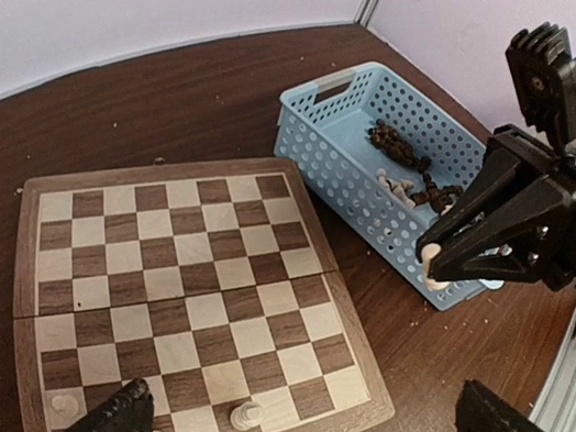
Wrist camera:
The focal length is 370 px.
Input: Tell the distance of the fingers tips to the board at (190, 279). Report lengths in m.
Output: 0.220
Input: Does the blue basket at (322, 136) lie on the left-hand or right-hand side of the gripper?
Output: right
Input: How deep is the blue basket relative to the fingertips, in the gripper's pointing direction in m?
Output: 0.296
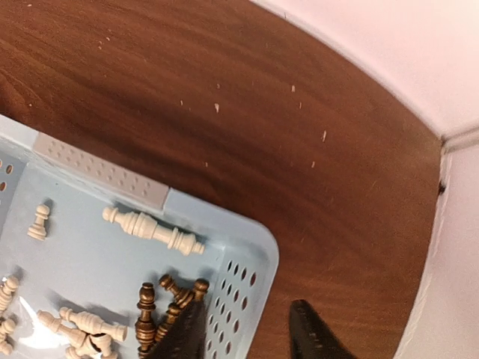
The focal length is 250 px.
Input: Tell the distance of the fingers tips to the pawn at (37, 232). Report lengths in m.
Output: 0.180
